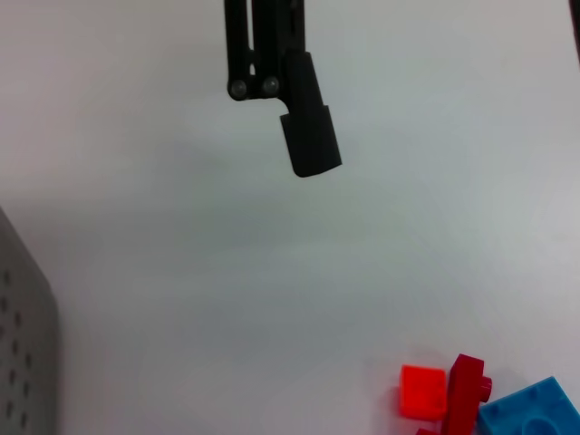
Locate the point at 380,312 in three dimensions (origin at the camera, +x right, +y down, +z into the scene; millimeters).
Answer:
(40, 38, 230)

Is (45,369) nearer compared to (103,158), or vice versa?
(45,369)

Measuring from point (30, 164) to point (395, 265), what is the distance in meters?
0.191

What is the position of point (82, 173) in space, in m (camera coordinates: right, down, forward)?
(-0.102, -0.024, 0.282)

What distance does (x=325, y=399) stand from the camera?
21.0cm

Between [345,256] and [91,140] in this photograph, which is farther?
[91,140]

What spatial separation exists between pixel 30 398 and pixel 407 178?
0.613 feet

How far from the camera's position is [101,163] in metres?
0.286

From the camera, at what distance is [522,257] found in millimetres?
243

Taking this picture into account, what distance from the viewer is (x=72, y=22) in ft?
1.178

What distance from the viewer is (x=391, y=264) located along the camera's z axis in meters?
0.244

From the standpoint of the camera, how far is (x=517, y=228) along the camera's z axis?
25.2 cm

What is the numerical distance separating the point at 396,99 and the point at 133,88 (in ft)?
0.489

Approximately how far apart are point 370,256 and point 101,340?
0.119 m

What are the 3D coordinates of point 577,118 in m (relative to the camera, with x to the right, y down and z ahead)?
(0.152, -0.053, 0.290)

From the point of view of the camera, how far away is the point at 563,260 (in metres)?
0.241

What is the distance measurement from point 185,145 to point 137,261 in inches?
2.86

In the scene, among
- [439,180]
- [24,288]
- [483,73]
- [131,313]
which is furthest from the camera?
[483,73]

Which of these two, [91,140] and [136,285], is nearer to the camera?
[136,285]

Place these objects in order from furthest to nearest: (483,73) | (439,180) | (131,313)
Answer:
1. (483,73)
2. (439,180)
3. (131,313)

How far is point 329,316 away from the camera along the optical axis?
23.0 centimetres

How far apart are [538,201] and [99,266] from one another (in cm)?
20.4

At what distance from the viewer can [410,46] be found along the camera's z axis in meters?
0.330
